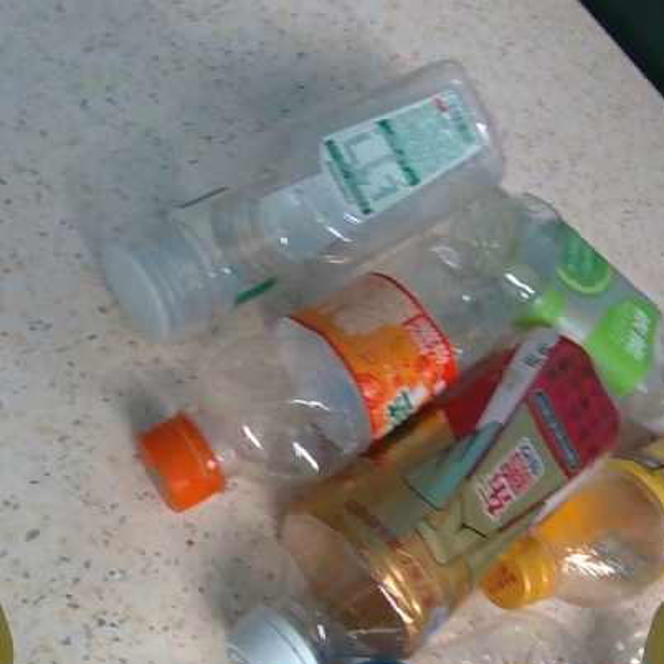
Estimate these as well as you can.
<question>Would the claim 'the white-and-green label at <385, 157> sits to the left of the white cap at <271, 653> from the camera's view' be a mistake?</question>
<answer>yes</answer>
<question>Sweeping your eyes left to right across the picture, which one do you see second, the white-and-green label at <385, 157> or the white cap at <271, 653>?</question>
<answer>the white-and-green label</answer>
